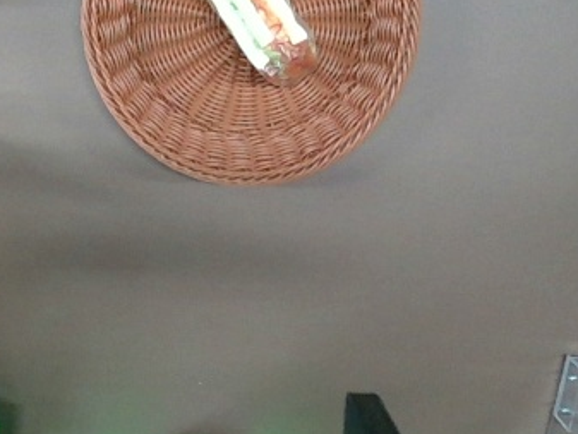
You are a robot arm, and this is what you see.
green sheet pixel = No green sheet visible
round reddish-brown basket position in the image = <148, 62>
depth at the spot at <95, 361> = 0.727 m
